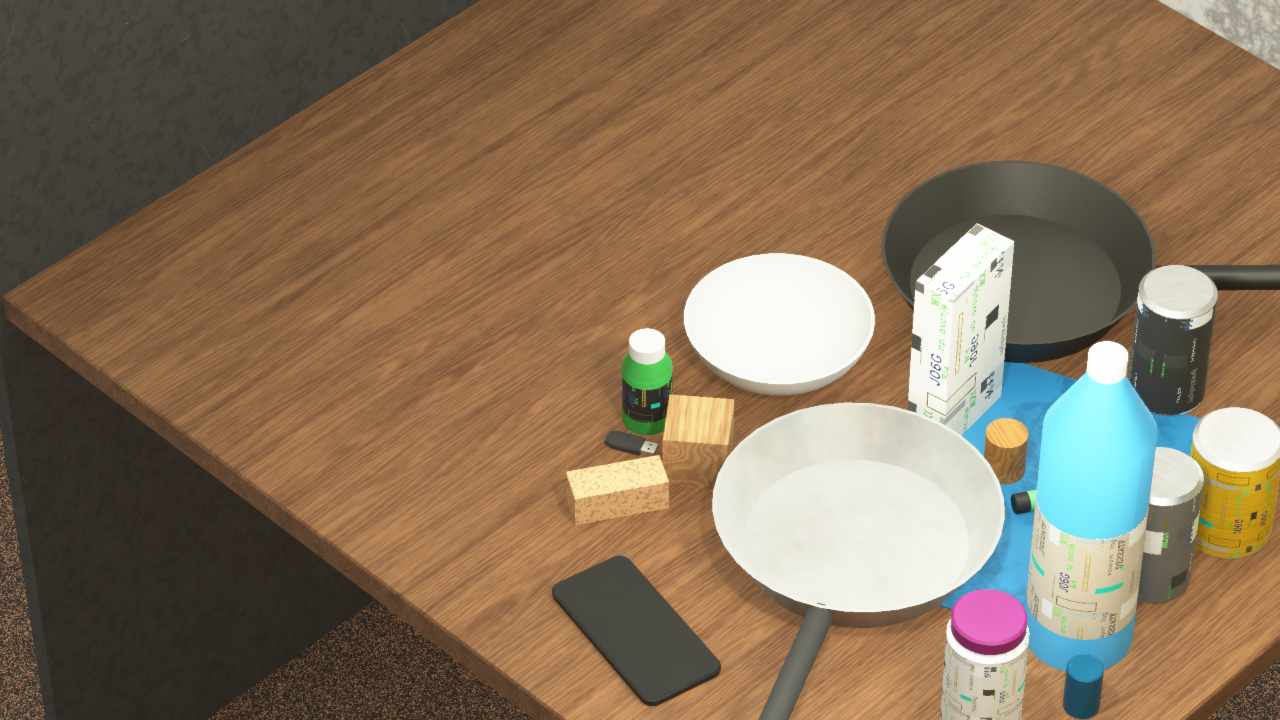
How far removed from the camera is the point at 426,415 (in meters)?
3.47

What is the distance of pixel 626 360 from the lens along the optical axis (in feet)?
11.22

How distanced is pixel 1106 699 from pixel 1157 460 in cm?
19.6

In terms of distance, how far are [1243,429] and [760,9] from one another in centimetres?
78.5

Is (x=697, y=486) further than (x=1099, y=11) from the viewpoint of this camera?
No

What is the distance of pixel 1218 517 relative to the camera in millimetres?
3315

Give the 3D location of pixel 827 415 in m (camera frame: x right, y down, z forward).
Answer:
(0.158, 0.047, 3.416)

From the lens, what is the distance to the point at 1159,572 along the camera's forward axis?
129.21 inches

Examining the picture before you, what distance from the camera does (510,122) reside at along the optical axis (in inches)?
147.69

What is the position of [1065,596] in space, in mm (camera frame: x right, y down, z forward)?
(335, 186, 3201)

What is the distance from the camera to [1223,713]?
4158 millimetres

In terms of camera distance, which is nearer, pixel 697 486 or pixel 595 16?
pixel 697 486

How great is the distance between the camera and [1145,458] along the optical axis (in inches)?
122.40

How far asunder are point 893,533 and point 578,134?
579mm

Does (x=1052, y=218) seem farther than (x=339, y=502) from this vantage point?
Yes

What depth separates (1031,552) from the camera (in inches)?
126.87

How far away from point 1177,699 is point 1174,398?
319 millimetres

